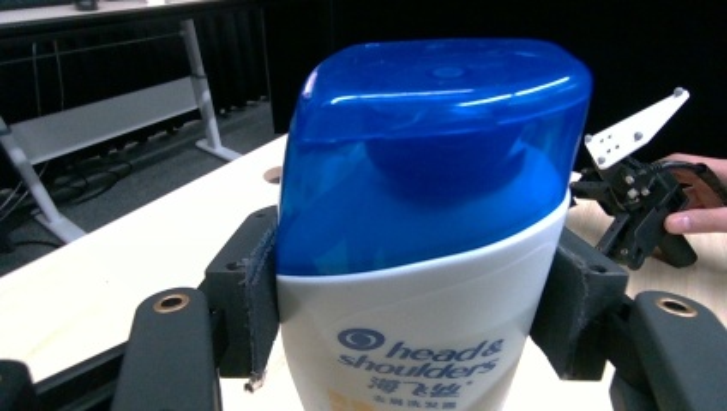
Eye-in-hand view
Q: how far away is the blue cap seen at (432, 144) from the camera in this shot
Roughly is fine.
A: 0.06 m
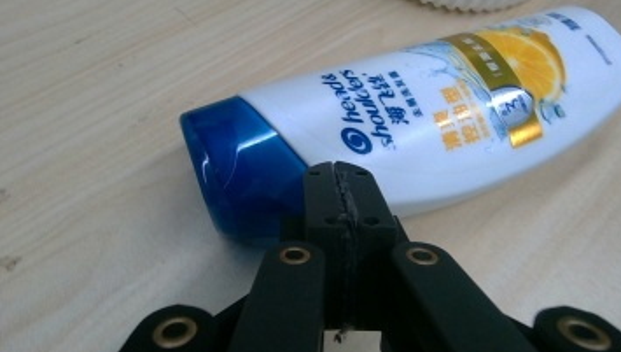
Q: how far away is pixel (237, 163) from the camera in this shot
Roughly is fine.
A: 0.11 m
